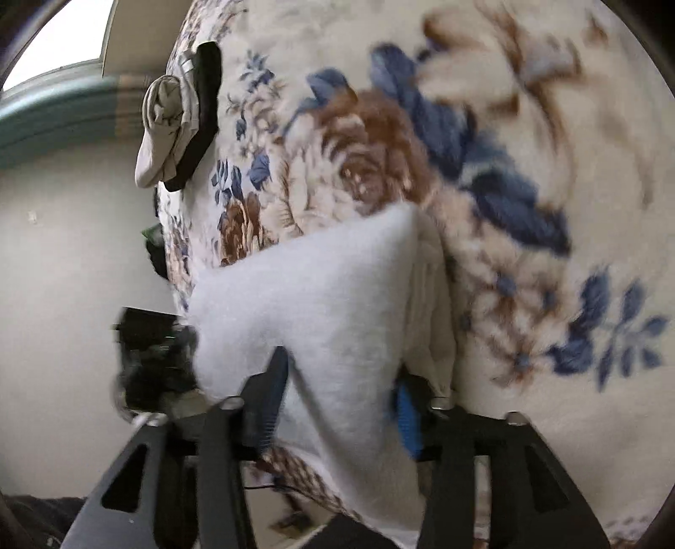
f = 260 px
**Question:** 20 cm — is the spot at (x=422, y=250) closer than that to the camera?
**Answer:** Yep.

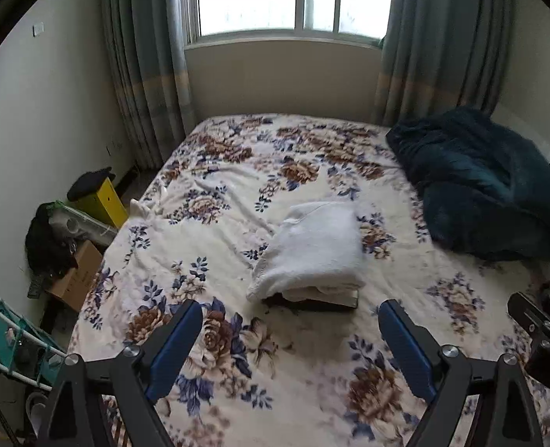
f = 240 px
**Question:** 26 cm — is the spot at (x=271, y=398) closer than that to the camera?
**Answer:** Nope.

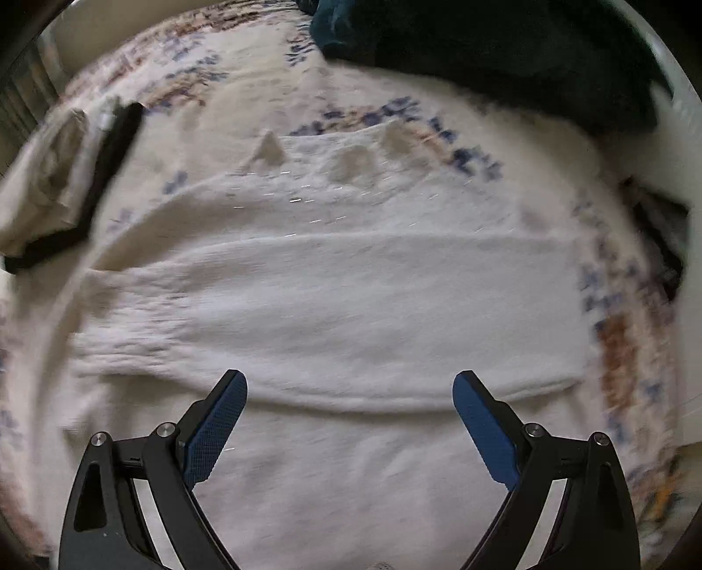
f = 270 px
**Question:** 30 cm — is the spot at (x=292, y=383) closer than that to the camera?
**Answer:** Yep.

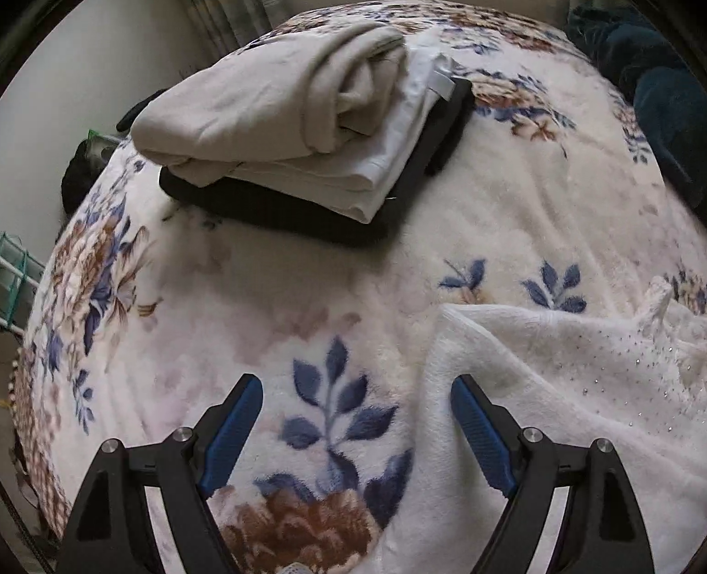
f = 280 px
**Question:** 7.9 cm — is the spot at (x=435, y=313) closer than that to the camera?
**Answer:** Nope.

